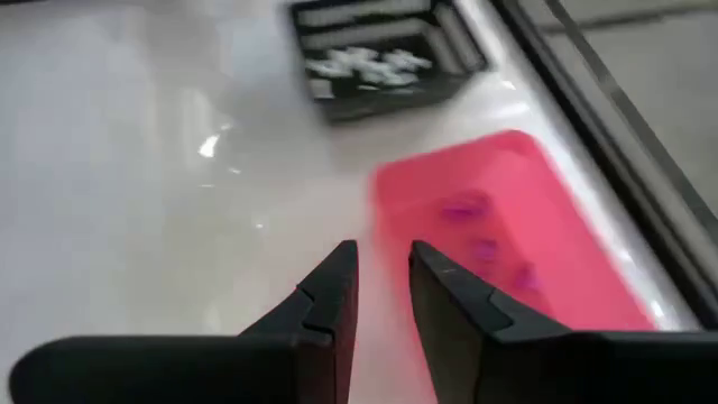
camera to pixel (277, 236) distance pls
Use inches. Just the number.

10.9

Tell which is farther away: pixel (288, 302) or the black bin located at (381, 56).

black bin located at (381, 56)

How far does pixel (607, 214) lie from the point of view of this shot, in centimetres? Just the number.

30.4

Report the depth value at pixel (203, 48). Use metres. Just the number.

0.348

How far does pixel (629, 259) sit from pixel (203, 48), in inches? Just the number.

16.4

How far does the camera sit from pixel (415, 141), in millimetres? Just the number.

321

